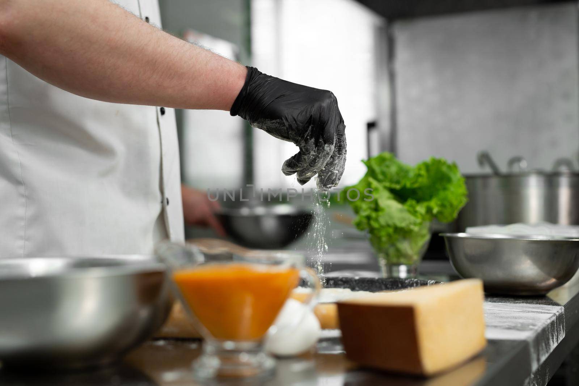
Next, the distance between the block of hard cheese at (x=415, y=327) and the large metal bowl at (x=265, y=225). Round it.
Estimated: 133 cm.
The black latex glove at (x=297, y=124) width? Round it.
11 cm or so.
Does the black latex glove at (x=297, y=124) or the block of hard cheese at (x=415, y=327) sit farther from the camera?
The black latex glove, I'd say.
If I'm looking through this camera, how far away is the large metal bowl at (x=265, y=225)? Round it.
Somewhere near 208 cm.
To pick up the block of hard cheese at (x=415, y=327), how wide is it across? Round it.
About 8 cm, judging by the image.
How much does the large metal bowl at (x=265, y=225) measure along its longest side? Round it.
I make the large metal bowl at (x=265, y=225) about 20 cm.
